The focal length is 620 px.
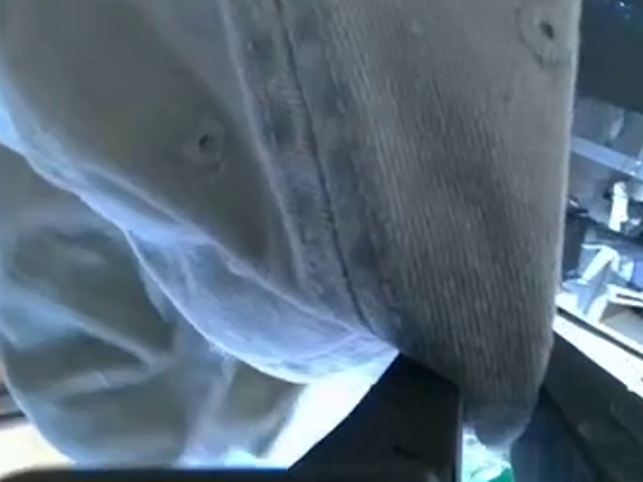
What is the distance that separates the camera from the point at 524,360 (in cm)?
7.9

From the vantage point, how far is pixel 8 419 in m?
0.441

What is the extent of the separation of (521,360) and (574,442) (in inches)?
0.72

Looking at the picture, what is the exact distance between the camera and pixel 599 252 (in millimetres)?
3435

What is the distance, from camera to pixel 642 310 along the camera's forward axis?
3.328m

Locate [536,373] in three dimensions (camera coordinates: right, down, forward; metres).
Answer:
(0.027, 0.017, 0.077)

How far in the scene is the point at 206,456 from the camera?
272mm

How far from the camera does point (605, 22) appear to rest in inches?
93.58

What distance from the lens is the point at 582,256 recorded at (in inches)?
132.38

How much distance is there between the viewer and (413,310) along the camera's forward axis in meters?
0.083

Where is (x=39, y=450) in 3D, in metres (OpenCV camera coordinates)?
(-0.199, 0.149, 0.475)

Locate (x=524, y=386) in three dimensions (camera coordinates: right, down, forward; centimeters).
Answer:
(2.6, 1.9, 7.7)

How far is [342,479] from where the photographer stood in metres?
0.035
